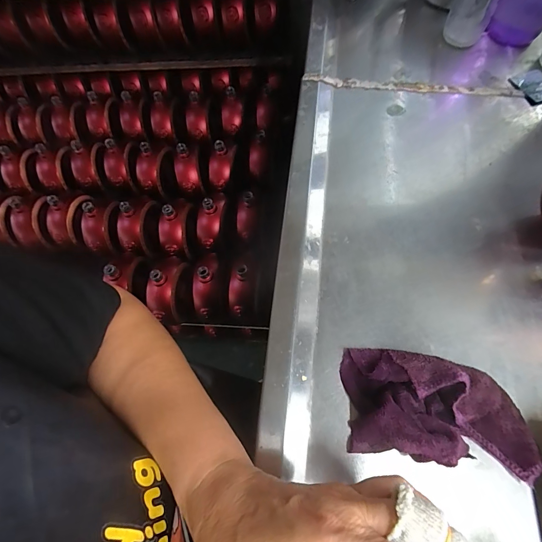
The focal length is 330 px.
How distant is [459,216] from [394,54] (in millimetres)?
262

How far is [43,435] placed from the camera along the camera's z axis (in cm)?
17.0

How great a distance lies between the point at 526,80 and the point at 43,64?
1133 millimetres

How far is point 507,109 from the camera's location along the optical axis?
17.40 inches

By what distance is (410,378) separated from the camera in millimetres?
272

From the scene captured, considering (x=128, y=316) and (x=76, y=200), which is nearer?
(x=128, y=316)

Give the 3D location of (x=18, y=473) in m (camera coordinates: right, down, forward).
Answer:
(-0.120, 0.096, 0.153)

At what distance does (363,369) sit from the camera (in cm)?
28.4

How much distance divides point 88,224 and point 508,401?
81.6cm

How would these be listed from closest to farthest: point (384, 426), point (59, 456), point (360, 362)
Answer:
point (59, 456) → point (384, 426) → point (360, 362)

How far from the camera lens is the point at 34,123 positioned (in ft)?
3.07

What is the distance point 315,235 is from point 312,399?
0.544 ft

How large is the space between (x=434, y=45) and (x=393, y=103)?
0.371ft

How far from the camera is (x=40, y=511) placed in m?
0.15

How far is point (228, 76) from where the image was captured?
0.92 m

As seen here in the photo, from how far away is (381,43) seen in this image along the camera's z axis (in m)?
0.51

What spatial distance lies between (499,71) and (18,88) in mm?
1229

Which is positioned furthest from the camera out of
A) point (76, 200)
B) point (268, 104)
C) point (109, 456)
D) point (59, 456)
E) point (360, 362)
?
point (268, 104)

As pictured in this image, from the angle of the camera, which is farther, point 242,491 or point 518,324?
point 518,324

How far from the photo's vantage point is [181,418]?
22.3 cm

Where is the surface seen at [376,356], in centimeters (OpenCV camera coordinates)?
(9.5, 7.6, 28.8)

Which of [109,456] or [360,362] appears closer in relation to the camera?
[109,456]

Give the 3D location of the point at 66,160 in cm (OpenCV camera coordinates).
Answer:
(-51.9, -28.0, 85.1)
